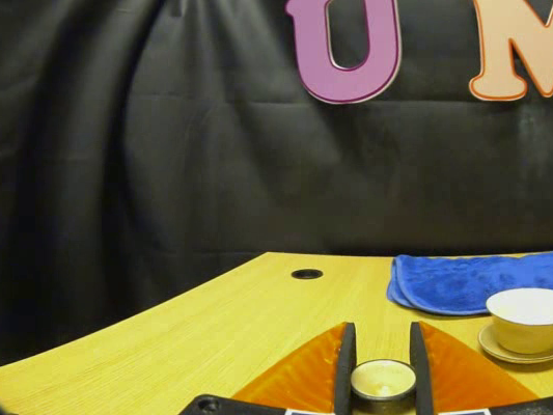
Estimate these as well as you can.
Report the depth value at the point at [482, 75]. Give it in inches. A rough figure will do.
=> Roughly 18 inches
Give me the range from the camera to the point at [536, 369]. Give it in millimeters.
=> Roughly 178 millimeters
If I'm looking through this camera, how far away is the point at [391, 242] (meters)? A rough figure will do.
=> Roughly 0.65 meters
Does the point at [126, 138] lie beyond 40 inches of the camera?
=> No
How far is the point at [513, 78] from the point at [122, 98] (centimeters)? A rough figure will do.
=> Roughly 77 centimeters
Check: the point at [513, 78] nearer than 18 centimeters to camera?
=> No
